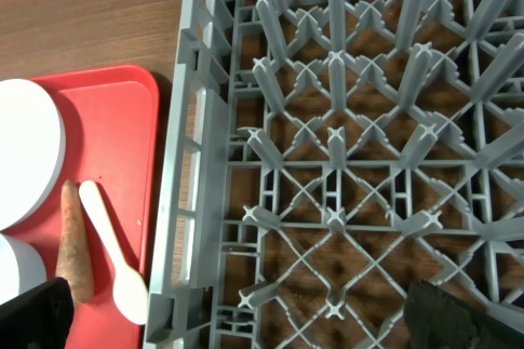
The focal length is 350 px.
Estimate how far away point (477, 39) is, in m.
0.277
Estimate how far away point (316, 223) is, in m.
0.284
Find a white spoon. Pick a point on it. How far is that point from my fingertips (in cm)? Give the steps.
Where the fingertips would meet: at (238, 296), depth: about 9.5 cm
White spoon: at (130, 292), depth: about 31.2 cm
Ahead = object depth - fingertip depth = 31.2 - 9.5 = 21.7 cm
Right of the fingertips: about -9.7 cm
Down from the fingertips: about 7.6 cm
Total distance = sqrt(ahead^2 + right^2 + down^2) = sqrt(21.7^2 + (-9.7)^2 + 7.6^2) = 25.0 cm
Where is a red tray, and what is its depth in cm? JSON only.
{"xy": [106, 97], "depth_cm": 39.4}
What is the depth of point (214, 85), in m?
0.314
